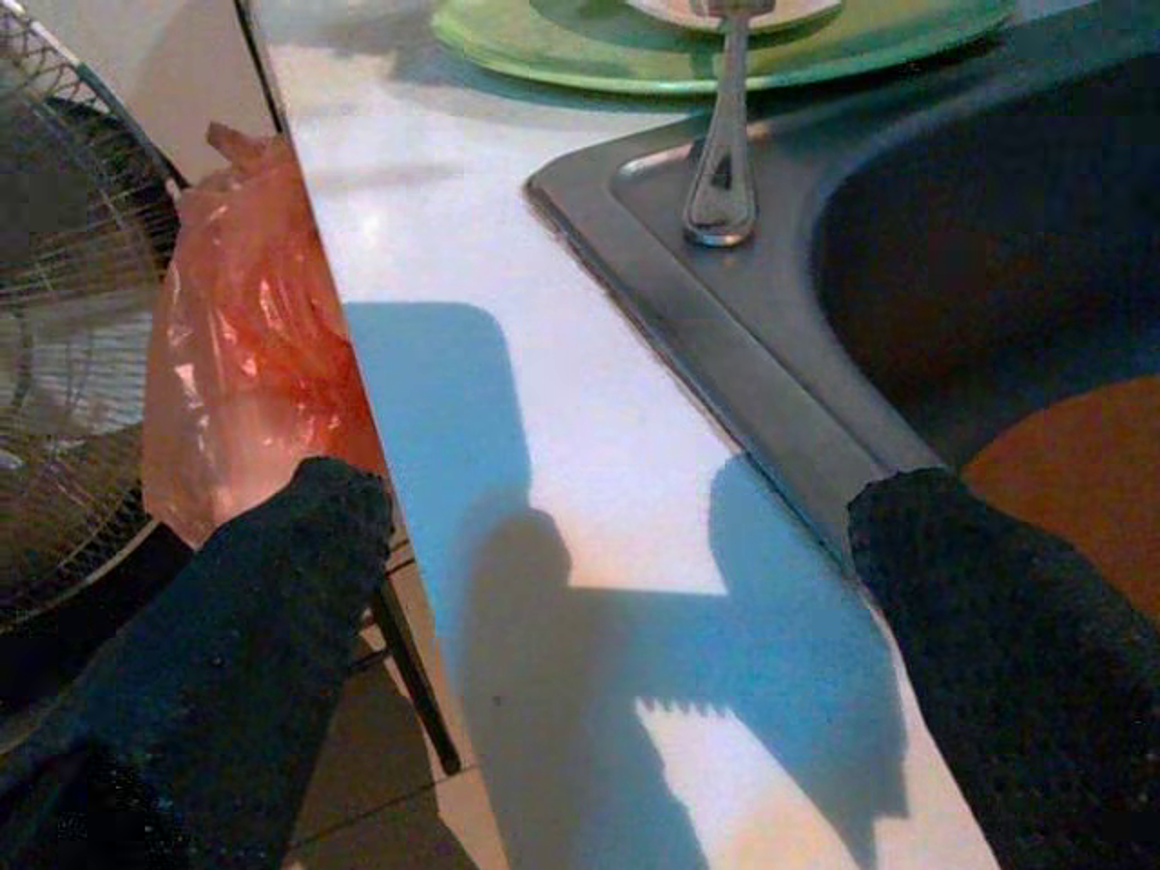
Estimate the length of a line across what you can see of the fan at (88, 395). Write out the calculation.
Physical span ≈ 36.4 cm
Opposite edges: (88, 71), (88, 584)
Apparent span = 584 - 71 = 513 px
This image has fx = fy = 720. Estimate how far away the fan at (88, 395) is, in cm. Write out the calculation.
Distance from the camera = focal length × physical span / apparent span = 720 × 36.4 / 513 = 51.1 cm
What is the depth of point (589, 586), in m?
0.134
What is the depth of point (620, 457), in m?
0.154
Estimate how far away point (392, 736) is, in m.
0.868
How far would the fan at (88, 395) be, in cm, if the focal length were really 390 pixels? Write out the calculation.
Distance from the camera = focal length × physical span / apparent span = 390 × 36.4 / 513 = 27.7 cm
